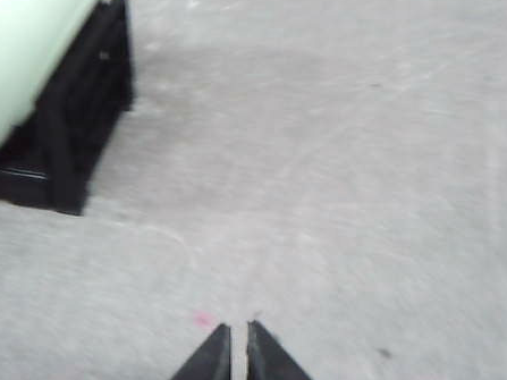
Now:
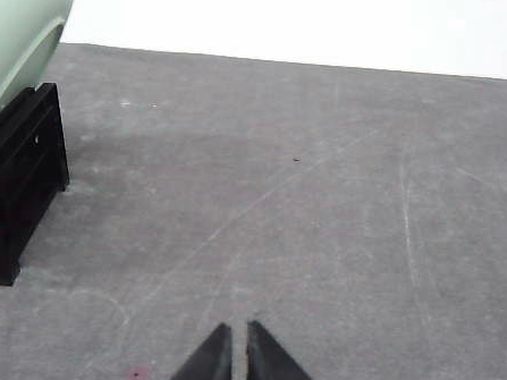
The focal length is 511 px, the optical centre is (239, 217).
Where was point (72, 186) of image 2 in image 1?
[137, 106]
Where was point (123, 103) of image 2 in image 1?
[190, 4]
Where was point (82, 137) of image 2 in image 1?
[147, 46]
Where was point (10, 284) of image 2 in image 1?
[80, 214]
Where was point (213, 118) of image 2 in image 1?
[287, 28]
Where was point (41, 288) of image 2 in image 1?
[110, 221]
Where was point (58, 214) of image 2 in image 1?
[124, 139]
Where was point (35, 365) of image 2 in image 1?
[106, 303]
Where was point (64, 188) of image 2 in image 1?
[129, 108]
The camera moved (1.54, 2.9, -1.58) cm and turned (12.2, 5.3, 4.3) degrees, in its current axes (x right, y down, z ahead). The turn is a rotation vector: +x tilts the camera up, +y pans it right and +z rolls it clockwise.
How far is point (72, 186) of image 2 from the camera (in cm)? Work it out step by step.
Same point in image 1: (137, 106)
Lens distortion: small
Without the rotation = (137, 106) rotated by (-12.2, -5.3, -4.3) degrees = (85, 225)
Disparity in y = 225 - 186 = 39 px
Pixels from centre = 225 - 217 = 8 px
Depth = (focal length * move down - pixels from centre * move ahead) / disparity = (511 * 2.9 - 8 * (-1.58)) / 39 = (1481.9 - (-12.64)) / 39 = 1494.54 / 39 = 38.3 cm
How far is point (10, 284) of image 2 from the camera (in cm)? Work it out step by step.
Same point in image 1: (80, 214)
Lens distortion: small
Without the rotation = (80, 214) rotated by (-12.2, -5.3, -4.3) degrees = (26, 341)
Disparity in y = 341 - 284 = 57 px
Pixels from centre = 341 - 217 = 124 px
Depth = (focal length * move down - pixels from centre * move ahead) / disparity = (511 * 2.9 - 124 * (-1.58)) / 57 = (1481.9 - (-195.92)) / 57 = 1677.82 / 57 = 29.4 cm
